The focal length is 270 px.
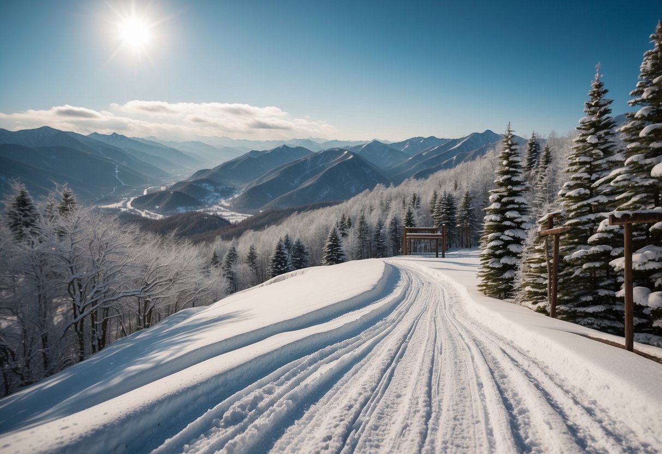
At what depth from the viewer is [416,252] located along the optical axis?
2269 inches

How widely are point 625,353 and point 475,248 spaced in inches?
1851

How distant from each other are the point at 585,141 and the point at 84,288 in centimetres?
2779

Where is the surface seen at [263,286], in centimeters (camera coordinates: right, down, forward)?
(-610, 538, 2469)

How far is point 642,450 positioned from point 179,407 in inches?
221

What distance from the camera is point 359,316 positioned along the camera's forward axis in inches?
313

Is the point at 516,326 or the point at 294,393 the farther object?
the point at 516,326

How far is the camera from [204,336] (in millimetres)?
7754

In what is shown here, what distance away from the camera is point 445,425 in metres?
3.45

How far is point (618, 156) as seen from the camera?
34.7 feet

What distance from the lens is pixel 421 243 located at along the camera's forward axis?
196 feet

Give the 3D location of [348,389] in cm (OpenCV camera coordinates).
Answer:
(27, 256, 427)

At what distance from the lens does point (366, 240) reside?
58219 mm

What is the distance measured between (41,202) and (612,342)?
102ft

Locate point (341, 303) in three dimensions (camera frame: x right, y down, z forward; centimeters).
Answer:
(37, 263, 931)

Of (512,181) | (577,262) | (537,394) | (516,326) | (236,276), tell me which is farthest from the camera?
(236,276)

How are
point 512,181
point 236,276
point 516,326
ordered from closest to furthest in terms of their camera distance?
point 516,326 < point 512,181 < point 236,276

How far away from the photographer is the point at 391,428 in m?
3.41

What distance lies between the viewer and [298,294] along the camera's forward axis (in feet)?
42.3

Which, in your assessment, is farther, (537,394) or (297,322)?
(297,322)

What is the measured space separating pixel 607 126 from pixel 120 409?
16.5 meters

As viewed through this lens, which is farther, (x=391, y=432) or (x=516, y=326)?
(x=516, y=326)

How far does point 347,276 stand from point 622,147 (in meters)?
13.9
